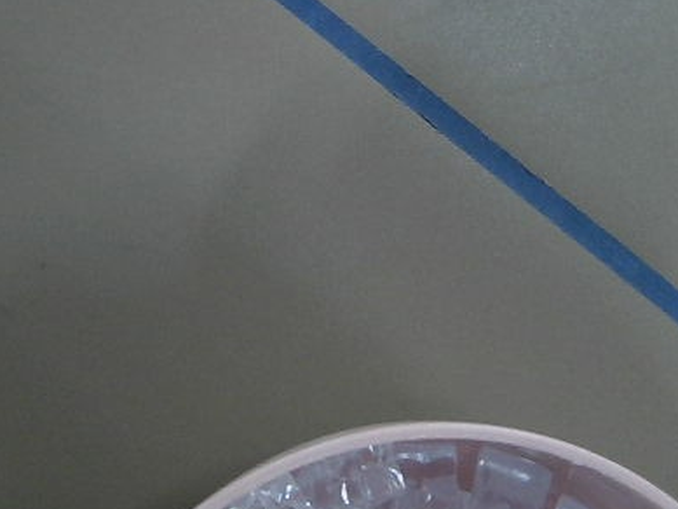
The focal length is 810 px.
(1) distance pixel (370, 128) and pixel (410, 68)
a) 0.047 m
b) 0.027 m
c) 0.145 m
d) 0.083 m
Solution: b) 0.027 m
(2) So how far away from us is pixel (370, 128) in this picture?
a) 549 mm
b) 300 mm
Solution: b) 300 mm
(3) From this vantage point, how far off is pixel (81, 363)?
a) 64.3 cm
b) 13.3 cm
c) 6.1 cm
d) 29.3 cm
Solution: d) 29.3 cm
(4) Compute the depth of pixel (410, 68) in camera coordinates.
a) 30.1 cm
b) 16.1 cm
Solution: a) 30.1 cm
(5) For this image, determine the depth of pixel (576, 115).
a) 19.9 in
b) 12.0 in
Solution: b) 12.0 in
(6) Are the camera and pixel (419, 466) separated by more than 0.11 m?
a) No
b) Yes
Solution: b) Yes
